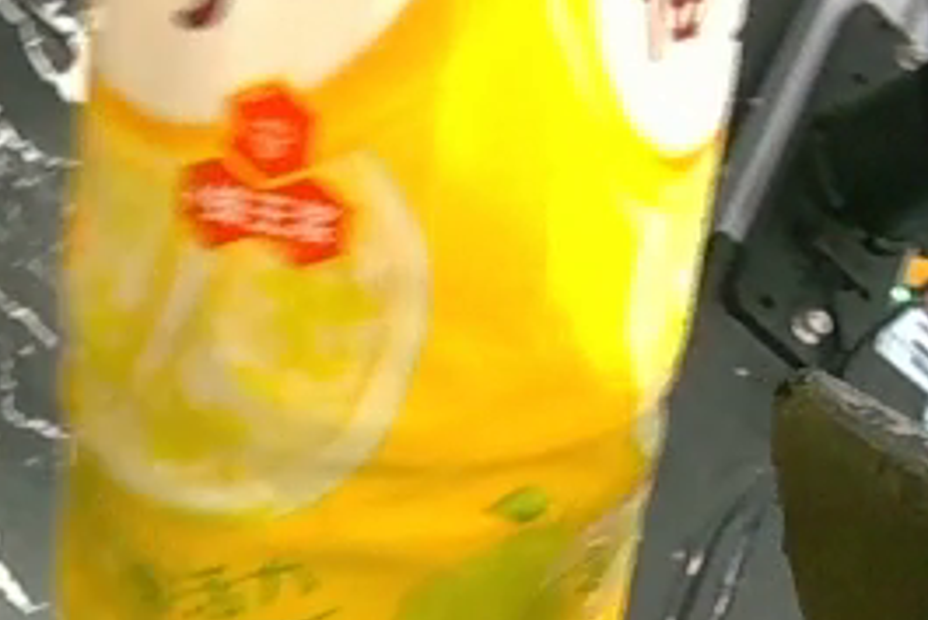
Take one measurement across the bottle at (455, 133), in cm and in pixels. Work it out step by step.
Real size ≈ 5.9 cm
Opposite edges: (94, 91), (716, 164)
Size in pixels = sqrt((716 - 94)^2 + (164 - 91)^2) = 626 px
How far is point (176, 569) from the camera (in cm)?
13.1
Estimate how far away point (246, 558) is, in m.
0.13
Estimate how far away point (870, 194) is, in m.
0.55
